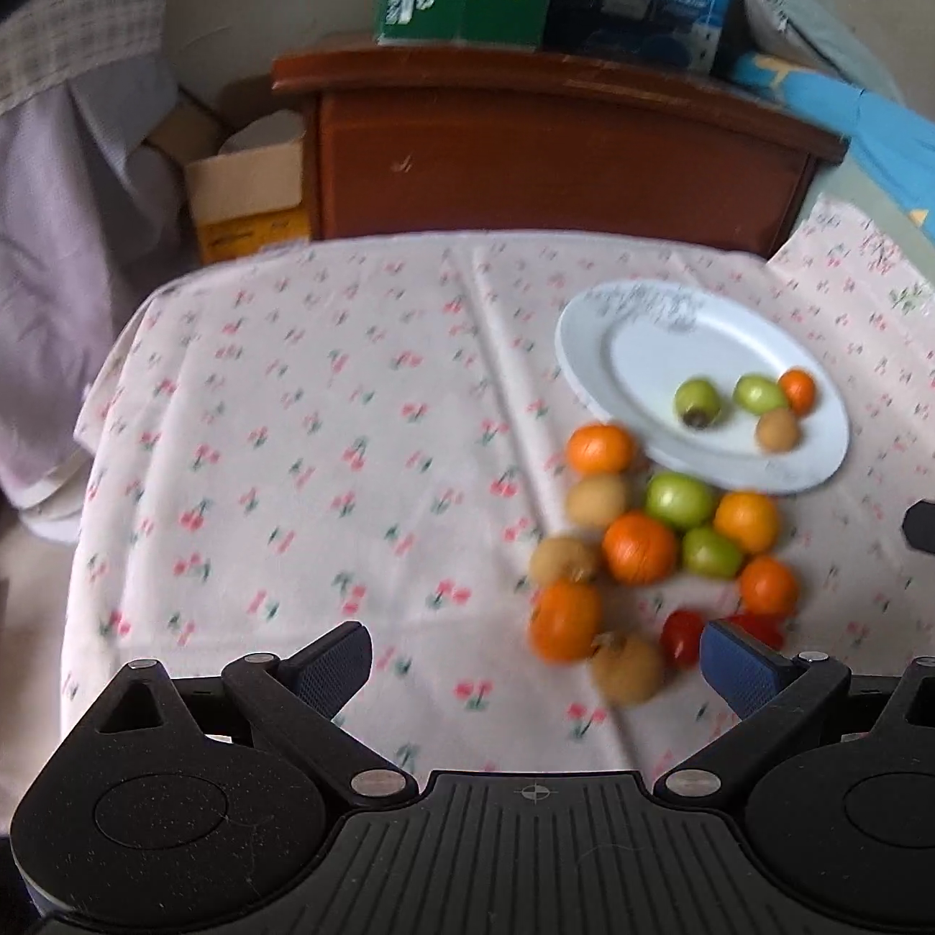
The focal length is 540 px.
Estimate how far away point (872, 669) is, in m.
0.220
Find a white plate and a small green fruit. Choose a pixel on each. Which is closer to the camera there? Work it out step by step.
White plate: at (630, 342), depth ≈ 34.2 cm
Small green fruit: at (698, 403), depth ≈ 28.3 cm
Compare the depths: 28.3 < 34.2
Answer: small green fruit
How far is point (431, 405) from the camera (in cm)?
28.6
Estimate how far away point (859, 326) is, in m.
0.402
